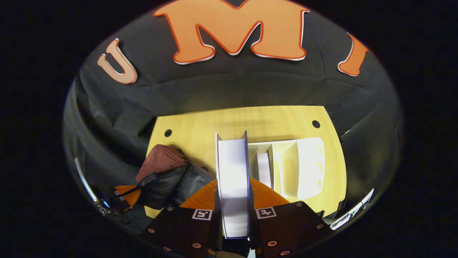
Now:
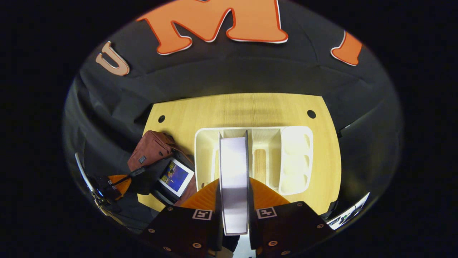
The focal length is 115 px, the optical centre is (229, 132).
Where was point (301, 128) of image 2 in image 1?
[313, 139]
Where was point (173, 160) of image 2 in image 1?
[186, 173]
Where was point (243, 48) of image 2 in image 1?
[263, 63]
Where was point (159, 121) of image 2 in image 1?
[166, 135]
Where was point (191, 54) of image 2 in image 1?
[211, 66]
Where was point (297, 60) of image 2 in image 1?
[307, 76]
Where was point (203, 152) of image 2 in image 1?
hidden
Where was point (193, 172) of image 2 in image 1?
hidden
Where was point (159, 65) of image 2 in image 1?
[172, 75]
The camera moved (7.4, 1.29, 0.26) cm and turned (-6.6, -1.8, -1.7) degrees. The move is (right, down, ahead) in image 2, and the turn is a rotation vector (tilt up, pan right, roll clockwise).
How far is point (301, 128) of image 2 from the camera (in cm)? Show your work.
Same point in image 1: (313, 139)
Lens distortion: too large to triangulate
Estimated depth ≈ 30.0 cm
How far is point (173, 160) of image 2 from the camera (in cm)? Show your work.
Same point in image 1: (186, 173)
Lens distortion: too large to triangulate
Estimated depth ≈ 43.7 cm
